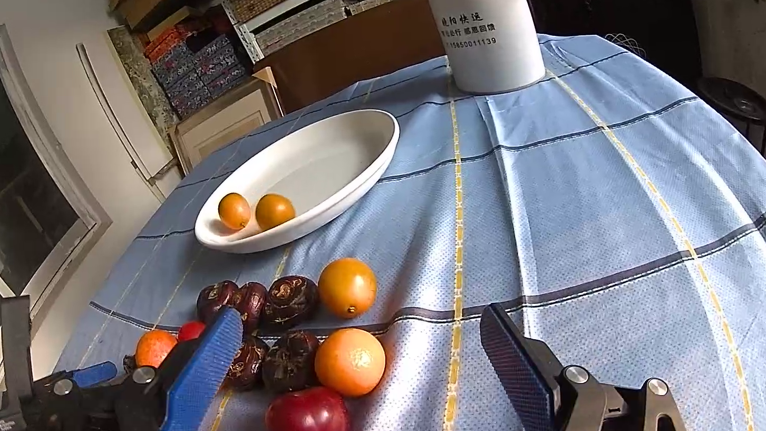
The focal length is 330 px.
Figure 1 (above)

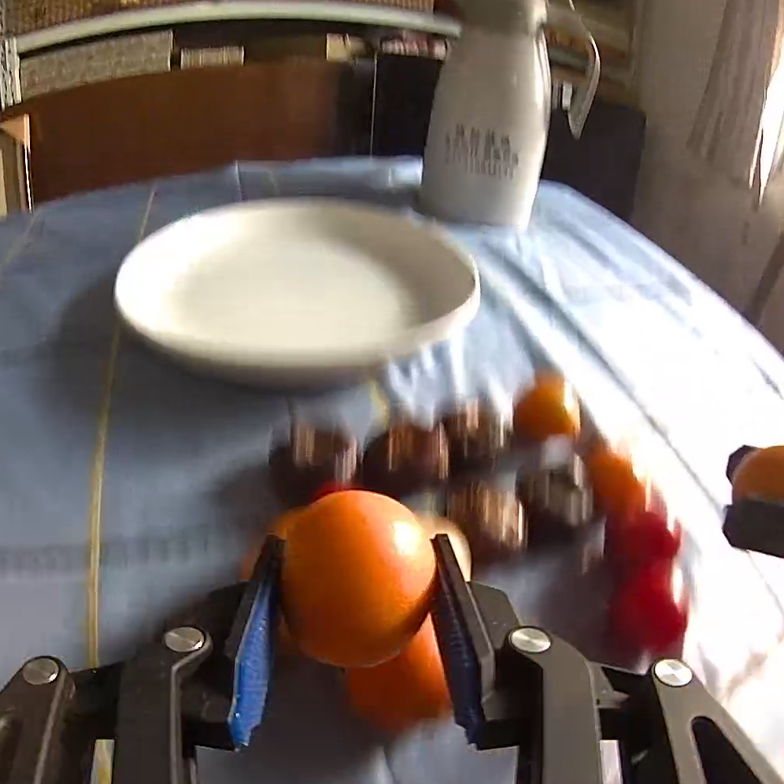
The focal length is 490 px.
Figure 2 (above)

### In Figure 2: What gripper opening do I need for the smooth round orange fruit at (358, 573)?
Something like 0.033 m.

